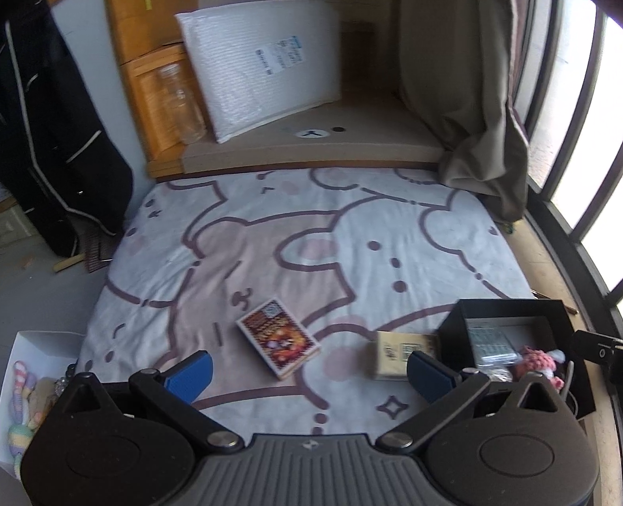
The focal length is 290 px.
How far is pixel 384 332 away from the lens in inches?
12.78

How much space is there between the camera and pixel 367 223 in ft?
1.575

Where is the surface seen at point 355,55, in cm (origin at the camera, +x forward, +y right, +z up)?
(81.0, 14.3, 66.3)

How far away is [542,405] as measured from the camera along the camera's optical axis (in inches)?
2.33

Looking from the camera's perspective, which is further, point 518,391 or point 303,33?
point 303,33

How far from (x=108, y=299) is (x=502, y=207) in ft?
2.642

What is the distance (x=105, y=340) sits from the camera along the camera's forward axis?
330 mm

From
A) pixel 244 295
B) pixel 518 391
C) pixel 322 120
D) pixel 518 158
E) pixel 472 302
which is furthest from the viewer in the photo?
pixel 322 120

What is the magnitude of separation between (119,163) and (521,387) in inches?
27.70

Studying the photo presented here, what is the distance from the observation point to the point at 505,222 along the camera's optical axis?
1.898 feet

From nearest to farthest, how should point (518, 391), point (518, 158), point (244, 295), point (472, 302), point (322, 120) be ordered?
1. point (518, 391)
2. point (472, 302)
3. point (244, 295)
4. point (518, 158)
5. point (322, 120)

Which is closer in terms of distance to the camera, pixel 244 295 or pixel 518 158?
pixel 244 295

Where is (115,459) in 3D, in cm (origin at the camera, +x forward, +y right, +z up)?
(4.0, -4.2, -4.3)

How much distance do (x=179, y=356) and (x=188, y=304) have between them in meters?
0.077

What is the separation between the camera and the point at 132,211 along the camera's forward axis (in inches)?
22.68

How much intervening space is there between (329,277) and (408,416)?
0.211 m

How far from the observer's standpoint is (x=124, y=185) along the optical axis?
548 mm

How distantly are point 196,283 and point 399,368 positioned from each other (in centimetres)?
29.4

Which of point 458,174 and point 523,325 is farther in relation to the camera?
point 458,174

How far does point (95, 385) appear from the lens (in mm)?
67

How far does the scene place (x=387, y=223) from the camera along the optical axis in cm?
48.3

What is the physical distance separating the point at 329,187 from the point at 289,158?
10.6cm

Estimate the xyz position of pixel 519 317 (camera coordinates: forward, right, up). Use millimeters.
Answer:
(330, 295, -85)
